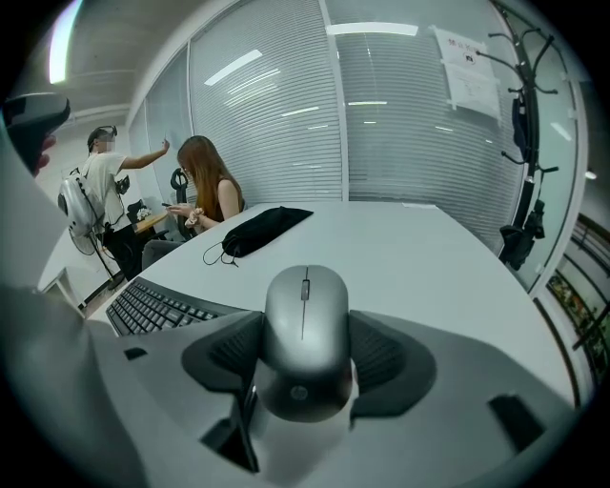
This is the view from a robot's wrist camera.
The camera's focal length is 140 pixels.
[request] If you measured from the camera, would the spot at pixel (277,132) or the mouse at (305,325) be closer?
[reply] mouse at (305,325)
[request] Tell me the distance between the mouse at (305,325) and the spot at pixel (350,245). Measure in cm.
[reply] 28.5
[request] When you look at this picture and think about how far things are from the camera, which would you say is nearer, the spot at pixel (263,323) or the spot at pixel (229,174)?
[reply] spot at pixel (263,323)
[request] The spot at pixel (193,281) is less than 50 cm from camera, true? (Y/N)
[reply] Y
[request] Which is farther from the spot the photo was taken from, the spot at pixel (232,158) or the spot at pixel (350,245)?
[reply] spot at pixel (232,158)
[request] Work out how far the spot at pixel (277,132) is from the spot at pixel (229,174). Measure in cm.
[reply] 34.7
